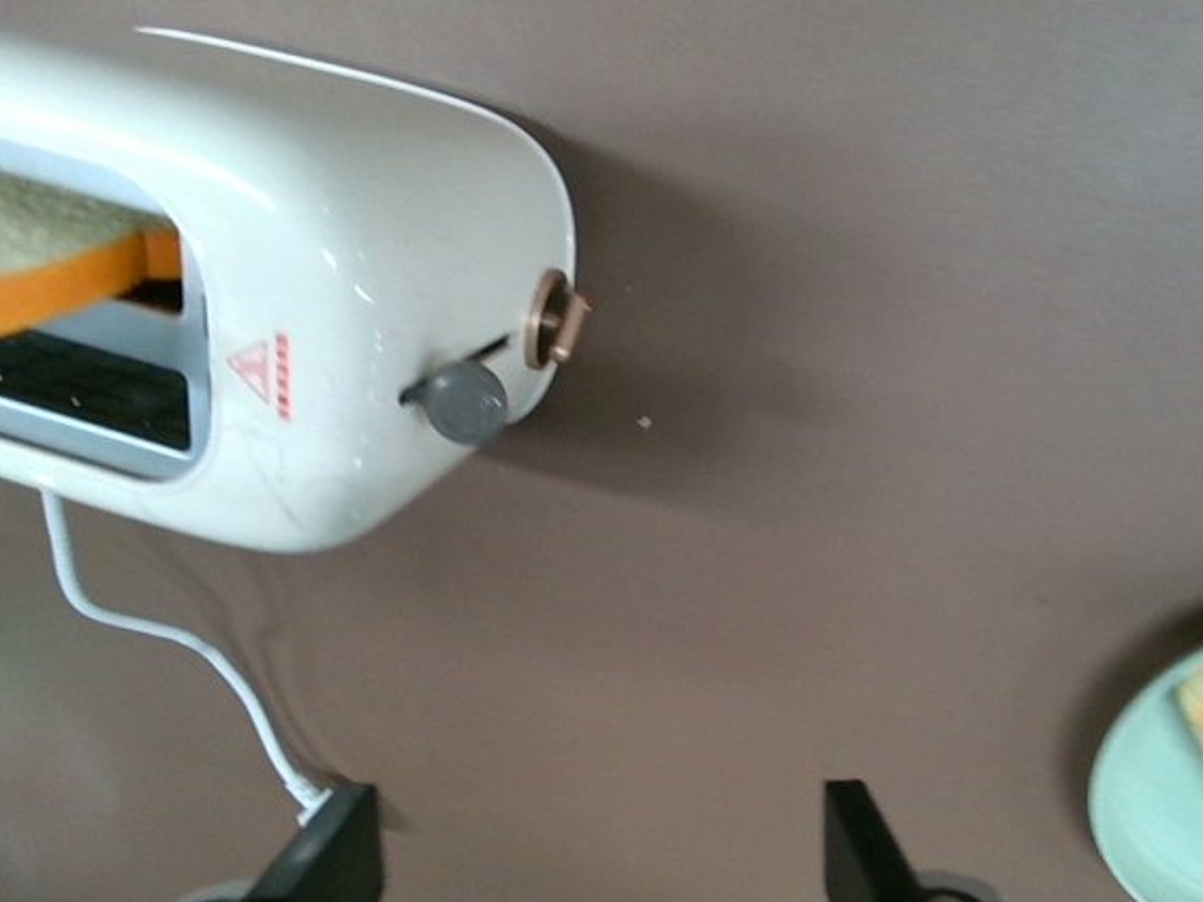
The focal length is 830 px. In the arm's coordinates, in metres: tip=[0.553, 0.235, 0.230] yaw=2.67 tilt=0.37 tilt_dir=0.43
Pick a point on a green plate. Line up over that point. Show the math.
Green plate: at (1176, 843)
Where the gripper would land: (763, 411)
Offset right in the picture ≈ 0.205 m
Offset up in the picture ≈ -0.201 m
Picture right, in the arm's axes = (cos(yaw), sin(yaw)) = (cos(2.67), sin(2.67)) = (-0.891, 0.454)
Picture up, in the arm's axes = (-sin(yaw), cos(yaw)) = (-0.454, -0.891)
Move = offset right · picture right + offset up · picture up = 0.205 · (-0.891, 0.454) + (-0.201) · (-0.454, -0.891) = (-0.091, 0.272) m
Goal = tip + move = (0.553, 0.235) + (-0.091, 0.272) = (0.462, 0.507) m
Distance to move = √((-0.091)² + 0.272²) = 0.287 m
Already lined up (within 0.02 m)? 0.287 ≥ 0.02, so no
